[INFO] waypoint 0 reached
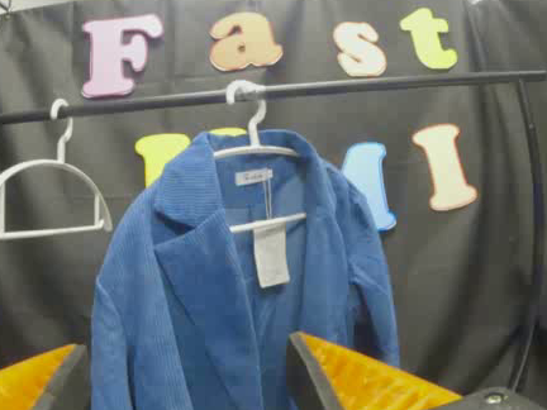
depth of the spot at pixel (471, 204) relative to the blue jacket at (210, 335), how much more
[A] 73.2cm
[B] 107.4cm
A
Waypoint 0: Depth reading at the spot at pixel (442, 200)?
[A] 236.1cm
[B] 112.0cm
B
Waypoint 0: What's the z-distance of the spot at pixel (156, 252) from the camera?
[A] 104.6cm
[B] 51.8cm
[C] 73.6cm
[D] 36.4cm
D
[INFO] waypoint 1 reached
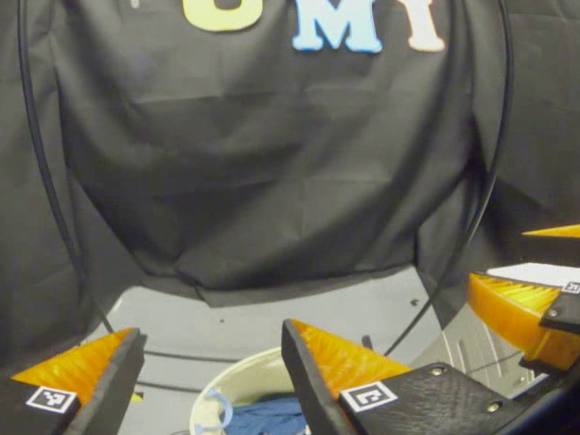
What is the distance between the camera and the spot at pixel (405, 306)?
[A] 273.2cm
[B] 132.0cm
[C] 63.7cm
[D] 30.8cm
B
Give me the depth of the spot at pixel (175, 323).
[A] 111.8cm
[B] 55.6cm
A
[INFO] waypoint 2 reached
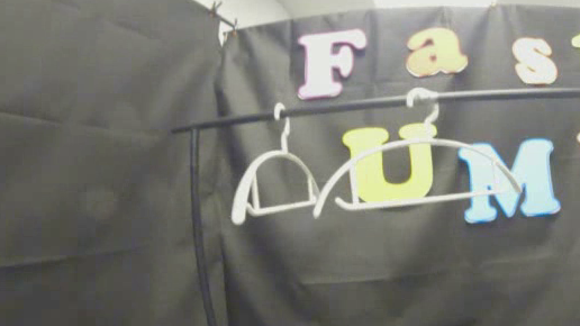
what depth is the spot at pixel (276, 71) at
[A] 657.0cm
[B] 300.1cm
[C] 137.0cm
C
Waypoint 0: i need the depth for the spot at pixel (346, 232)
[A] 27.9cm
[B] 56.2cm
B
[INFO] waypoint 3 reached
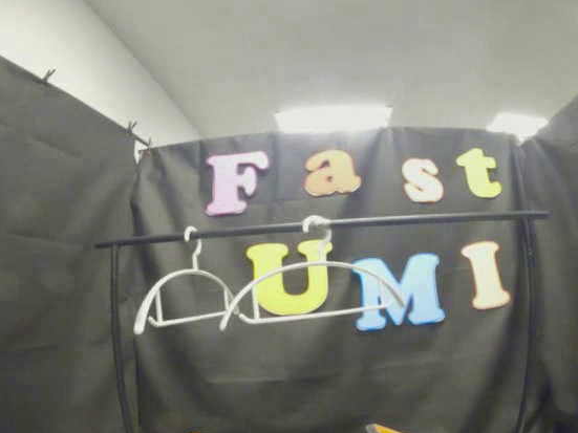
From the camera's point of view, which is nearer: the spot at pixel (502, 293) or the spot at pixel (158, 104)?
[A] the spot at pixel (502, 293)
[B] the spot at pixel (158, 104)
A
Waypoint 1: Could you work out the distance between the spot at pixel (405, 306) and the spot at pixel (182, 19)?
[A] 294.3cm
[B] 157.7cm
B
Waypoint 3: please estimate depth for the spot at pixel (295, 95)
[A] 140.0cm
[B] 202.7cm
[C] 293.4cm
C
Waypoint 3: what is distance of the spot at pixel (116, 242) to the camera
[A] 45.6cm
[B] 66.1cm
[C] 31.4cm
B
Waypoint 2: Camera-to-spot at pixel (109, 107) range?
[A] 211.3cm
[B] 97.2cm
B
